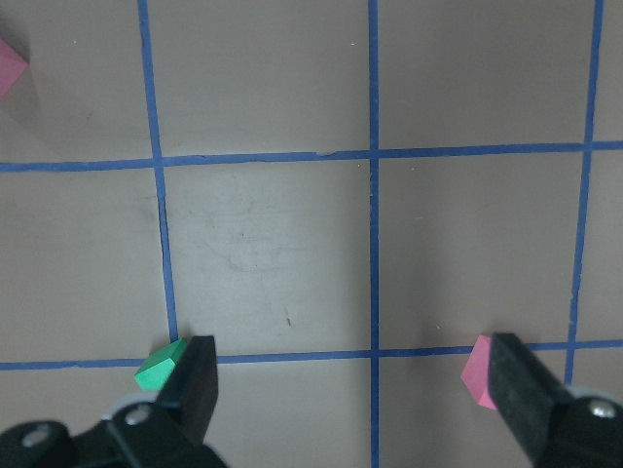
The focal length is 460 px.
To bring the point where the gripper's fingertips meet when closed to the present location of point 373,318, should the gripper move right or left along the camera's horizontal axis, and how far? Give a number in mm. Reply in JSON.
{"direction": "right", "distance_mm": 53}

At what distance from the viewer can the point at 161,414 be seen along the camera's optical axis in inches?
3.98

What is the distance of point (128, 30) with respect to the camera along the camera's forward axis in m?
0.476

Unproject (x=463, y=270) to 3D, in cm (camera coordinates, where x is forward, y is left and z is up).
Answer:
(53.3, -16.9, -4.4)

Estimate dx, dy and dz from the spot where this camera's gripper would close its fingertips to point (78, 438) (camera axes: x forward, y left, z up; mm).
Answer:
(-59, 65, -7)

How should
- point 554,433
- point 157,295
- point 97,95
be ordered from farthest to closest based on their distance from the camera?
point 157,295 > point 97,95 > point 554,433

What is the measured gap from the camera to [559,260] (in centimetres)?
53.3

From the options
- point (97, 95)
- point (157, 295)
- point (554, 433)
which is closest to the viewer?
point (554, 433)

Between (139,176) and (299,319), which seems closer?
(139,176)

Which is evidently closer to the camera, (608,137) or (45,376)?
(608,137)

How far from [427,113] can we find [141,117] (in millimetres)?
311

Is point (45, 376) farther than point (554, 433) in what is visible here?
Yes

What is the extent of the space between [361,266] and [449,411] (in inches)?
8.61

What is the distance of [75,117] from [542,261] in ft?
1.807

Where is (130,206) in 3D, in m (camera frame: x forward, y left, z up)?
(0.511, 0.212, 0.030)

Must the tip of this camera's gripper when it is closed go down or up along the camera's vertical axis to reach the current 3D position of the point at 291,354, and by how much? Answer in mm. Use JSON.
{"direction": "down", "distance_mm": 108}

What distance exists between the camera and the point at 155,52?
0.481m

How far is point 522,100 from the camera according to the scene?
1.630ft

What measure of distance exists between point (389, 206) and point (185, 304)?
0.264 meters

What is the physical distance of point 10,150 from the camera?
497mm

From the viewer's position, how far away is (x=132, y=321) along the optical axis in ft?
1.761

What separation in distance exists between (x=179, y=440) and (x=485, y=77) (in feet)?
1.638

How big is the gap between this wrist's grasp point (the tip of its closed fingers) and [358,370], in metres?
0.417

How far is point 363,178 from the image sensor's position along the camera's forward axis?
0.510m

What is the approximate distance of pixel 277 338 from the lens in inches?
21.44

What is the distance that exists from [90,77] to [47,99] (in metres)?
0.053

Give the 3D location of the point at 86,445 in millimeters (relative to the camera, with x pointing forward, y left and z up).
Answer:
(98, 50, -46)
